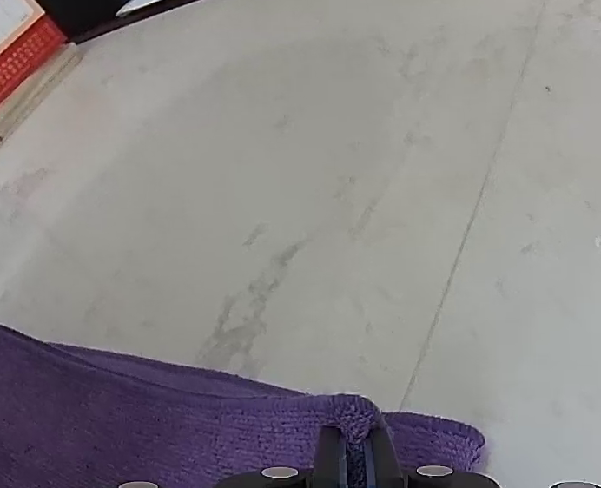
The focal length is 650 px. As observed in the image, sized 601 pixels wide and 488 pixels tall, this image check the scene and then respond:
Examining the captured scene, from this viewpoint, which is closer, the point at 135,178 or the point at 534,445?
the point at 534,445

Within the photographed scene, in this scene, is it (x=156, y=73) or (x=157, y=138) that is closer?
(x=157, y=138)

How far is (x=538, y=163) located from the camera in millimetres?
262

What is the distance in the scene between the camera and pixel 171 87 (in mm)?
519

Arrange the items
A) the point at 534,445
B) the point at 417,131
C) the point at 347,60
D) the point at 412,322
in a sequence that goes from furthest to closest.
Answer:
1. the point at 347,60
2. the point at 417,131
3. the point at 412,322
4. the point at 534,445

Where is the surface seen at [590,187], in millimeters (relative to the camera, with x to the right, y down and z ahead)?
(113, -24, 239)

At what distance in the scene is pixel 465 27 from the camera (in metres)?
0.369

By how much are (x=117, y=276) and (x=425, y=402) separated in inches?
8.21

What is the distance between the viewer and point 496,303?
0.733 ft

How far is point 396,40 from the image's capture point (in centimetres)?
39.7

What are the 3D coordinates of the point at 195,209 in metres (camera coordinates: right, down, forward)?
(-0.059, -0.020, 0.364)

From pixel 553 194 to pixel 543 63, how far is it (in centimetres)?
10.0

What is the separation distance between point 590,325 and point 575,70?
153 millimetres

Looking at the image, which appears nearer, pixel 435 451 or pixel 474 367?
pixel 435 451

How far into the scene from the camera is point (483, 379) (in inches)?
8.07

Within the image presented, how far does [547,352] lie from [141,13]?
79.6cm

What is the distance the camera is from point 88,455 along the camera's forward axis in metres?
0.236

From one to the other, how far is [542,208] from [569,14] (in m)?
0.157

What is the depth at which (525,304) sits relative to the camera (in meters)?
0.217

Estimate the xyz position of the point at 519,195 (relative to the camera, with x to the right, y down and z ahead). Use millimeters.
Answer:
(88, -20, 253)

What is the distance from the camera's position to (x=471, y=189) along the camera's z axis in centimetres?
27.0

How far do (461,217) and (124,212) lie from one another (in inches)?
9.06

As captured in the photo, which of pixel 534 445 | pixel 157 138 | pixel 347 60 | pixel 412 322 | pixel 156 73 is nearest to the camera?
pixel 534 445
